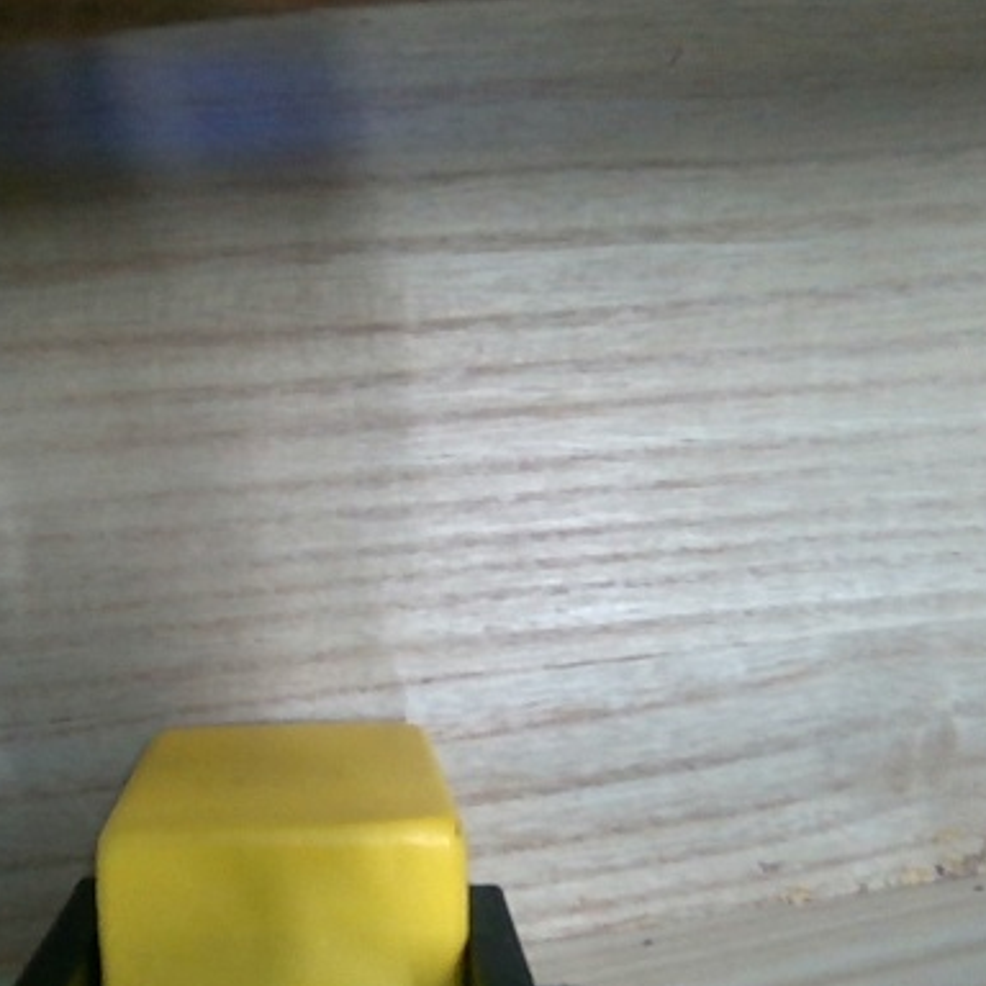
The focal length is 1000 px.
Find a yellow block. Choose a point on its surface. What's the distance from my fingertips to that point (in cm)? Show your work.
Where the fingertips would meet: pixel (297, 938), depth ~ 16.4 cm
Yellow block: pixel (286, 933), depth ~ 13.2 cm
Forward = object depth - fingertip depth = 13.2 - 16.4 = -3.2 cm
Right of the fingertips ~ 0.1 cm
Down from the fingertips ~ -1.2 cm
Straight-line distance = sqrt(forward**2 + right**2 + down**2) = sqrt((-3.2)**2 + 0.1**2 + (-1.2)**2) = 3.4 cm
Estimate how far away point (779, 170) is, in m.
0.176
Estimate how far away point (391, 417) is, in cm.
17.5
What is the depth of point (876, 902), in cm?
19.5
